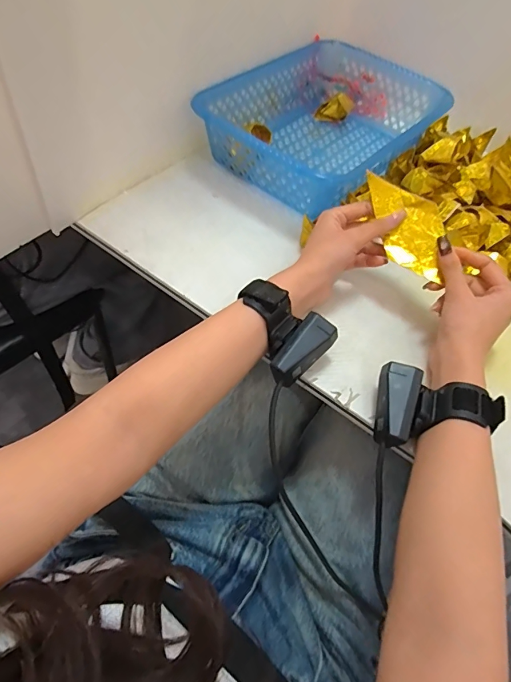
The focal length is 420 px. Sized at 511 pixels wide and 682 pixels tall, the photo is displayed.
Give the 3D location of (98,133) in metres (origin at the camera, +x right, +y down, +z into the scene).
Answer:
(-0.176, -0.232, 0.475)

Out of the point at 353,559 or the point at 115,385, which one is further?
the point at 353,559

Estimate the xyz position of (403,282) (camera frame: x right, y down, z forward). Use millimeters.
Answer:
(171, -67, 490)

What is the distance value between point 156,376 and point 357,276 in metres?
0.274

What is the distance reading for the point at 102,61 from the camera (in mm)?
422

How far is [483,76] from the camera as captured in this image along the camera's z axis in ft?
2.204

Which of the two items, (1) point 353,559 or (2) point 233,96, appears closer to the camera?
(1) point 353,559

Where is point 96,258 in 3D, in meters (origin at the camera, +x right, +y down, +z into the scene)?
(-0.298, -0.154, 0.794)

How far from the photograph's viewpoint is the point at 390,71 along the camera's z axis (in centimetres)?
64.3

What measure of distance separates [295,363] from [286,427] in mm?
142

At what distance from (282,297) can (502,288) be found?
213 millimetres

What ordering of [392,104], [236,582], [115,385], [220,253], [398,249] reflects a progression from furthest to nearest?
[392,104]
[220,253]
[398,249]
[236,582]
[115,385]

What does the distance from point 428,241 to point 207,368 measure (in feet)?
0.850

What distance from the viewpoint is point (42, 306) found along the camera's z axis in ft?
2.515

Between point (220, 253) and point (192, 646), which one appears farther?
point (220, 253)

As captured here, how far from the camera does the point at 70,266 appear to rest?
2.503 ft

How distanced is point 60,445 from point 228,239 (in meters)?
0.321

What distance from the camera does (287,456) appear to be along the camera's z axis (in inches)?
20.63

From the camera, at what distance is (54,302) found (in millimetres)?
786

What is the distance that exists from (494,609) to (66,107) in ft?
1.773

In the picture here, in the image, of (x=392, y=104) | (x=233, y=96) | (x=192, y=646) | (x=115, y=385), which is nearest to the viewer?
(x=192, y=646)

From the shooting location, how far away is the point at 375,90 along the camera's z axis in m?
0.669

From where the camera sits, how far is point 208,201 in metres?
0.545
